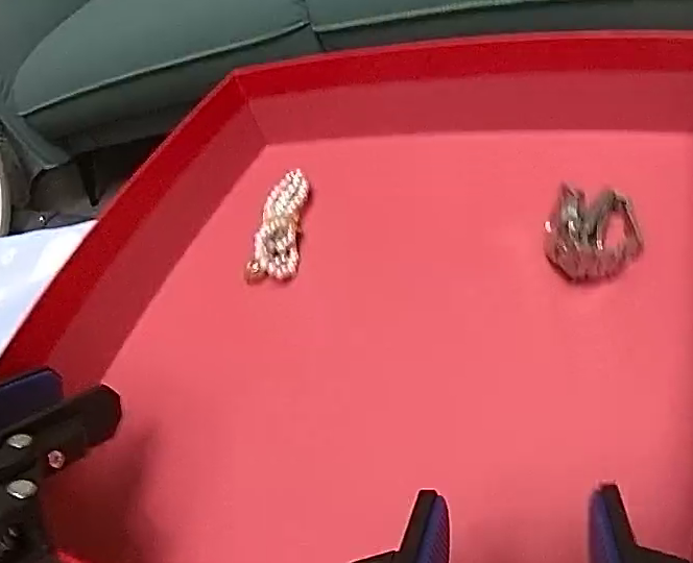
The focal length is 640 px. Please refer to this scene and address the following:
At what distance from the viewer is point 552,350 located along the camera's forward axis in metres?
0.192

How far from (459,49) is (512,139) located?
0.048 m

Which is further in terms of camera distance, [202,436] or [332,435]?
[202,436]

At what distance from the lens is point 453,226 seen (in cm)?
25.1

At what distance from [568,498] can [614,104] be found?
17.3 centimetres

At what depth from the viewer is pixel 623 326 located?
0.188m

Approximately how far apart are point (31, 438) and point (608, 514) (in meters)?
0.158

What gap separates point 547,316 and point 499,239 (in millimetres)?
44

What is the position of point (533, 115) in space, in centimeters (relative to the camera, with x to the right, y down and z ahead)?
(8.0, -7.5, 27.1)

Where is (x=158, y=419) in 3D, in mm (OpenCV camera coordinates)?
(-74, 51, 237)

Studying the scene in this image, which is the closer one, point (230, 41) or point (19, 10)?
point (230, 41)

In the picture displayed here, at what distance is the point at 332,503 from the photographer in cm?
18.4

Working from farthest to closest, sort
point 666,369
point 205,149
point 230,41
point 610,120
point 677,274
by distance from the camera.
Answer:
point 230,41 > point 205,149 > point 610,120 > point 677,274 > point 666,369

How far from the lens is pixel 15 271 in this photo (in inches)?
14.95

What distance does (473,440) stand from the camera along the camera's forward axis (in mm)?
181

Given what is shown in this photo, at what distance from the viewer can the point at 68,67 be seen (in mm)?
1032

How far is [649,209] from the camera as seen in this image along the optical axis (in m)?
0.219

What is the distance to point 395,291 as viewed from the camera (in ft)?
0.780

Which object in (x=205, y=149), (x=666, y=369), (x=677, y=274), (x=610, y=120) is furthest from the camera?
(x=205, y=149)

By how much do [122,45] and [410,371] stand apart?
941mm

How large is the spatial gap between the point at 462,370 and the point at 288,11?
0.724m

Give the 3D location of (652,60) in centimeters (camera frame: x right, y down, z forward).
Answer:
(11.8, -9.3, 22.8)

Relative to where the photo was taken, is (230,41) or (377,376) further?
(230,41)
